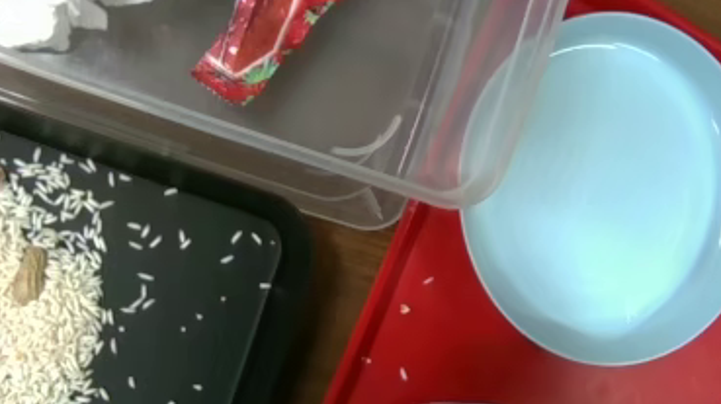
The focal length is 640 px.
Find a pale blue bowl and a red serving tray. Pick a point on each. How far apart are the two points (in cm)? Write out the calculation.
Pale blue bowl: pixel (614, 231), depth ≈ 35.1 cm
Red serving tray: pixel (440, 352), depth ≈ 32.8 cm
Offset across the image ≈ 11.6 cm
Depth offset = 35.1 - 32.8 = 2.3 cm
Straight-line distance = √(offset across the image² + depth offset²) = √(11.6² + 2.3²) = 11.8 cm
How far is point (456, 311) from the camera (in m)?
0.330
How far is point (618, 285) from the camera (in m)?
0.352
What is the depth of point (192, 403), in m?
0.296
